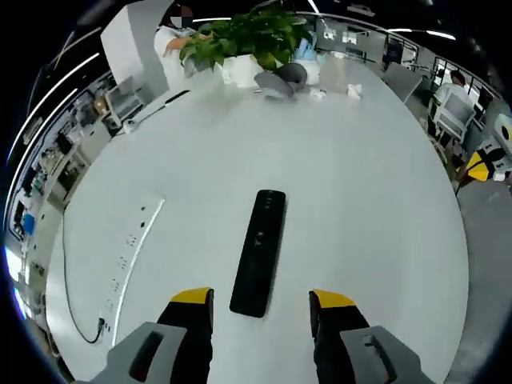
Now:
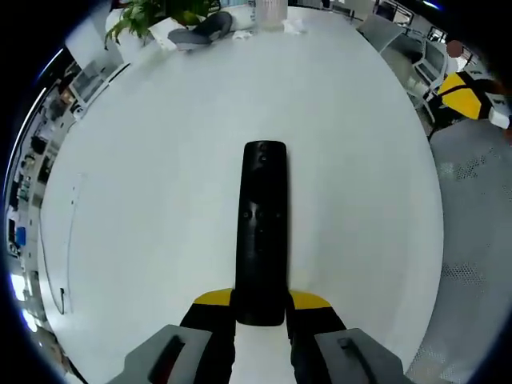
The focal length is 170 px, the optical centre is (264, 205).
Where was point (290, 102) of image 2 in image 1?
[386, 175]
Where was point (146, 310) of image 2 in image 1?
[295, 348]
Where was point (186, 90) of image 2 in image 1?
[301, 144]
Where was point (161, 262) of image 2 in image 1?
hidden
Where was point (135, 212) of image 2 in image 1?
[285, 257]
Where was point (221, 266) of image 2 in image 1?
[372, 292]
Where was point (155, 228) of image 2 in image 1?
[316, 271]
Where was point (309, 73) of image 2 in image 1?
[387, 147]
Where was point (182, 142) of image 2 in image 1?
[324, 199]
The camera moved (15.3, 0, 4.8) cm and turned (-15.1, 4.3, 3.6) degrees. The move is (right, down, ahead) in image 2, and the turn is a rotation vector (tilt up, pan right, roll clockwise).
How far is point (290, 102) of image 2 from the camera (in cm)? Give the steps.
Same point in image 1: (386, 175)
Lens distortion: too large to triangulate
Depth ~ 17.1 cm
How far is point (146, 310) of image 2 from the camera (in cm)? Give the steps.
Same point in image 1: (295, 348)
Lens distortion: too large to triangulate
Depth ~ 11.8 cm
